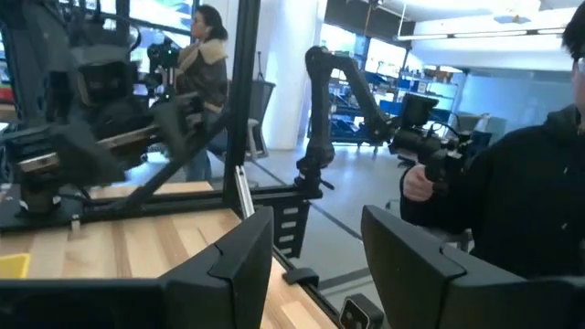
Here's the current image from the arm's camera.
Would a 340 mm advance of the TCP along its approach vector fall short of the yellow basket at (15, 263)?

Nope.

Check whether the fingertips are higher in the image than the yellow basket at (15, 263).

Yep.

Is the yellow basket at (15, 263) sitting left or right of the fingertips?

Left.

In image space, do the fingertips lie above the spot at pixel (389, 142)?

Nope.

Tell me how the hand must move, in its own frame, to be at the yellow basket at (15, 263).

Left: 353 mm, down: 178 mm and forward: 199 mm.

